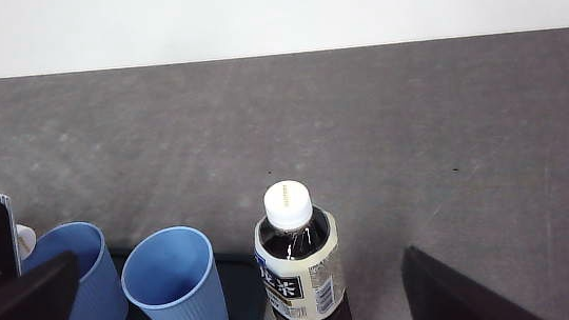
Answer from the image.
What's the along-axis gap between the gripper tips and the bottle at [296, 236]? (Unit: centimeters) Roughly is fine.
17 centimeters ahead.
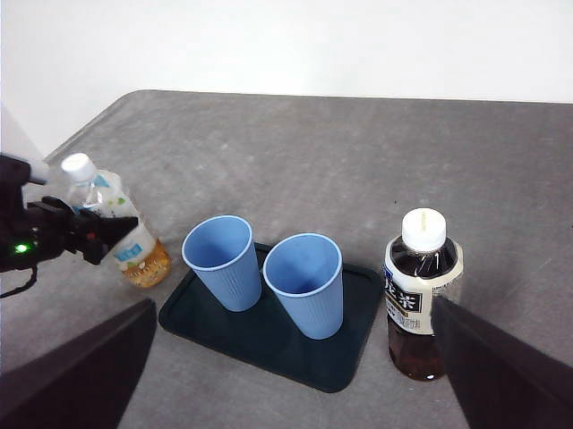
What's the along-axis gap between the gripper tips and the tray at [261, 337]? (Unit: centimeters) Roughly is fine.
29 centimeters ahead.
